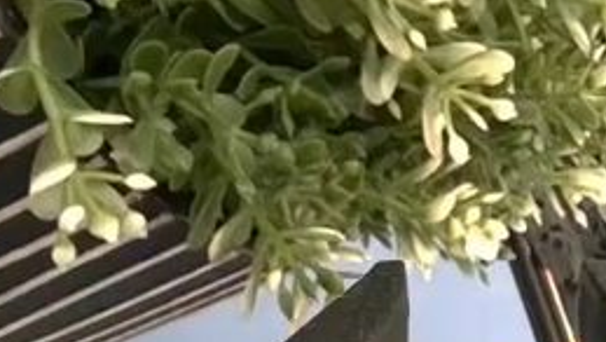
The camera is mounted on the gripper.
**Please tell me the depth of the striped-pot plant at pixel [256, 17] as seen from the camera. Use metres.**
About 0.117 metres.

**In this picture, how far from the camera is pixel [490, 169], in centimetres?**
About 13.6 centimetres.

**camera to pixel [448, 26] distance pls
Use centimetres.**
About 10.3 centimetres.

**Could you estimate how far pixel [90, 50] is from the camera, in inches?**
About 4.5 inches.

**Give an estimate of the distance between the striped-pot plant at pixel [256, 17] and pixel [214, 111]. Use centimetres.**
About 1.8 centimetres.

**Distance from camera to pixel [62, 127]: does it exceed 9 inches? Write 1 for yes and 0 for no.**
0

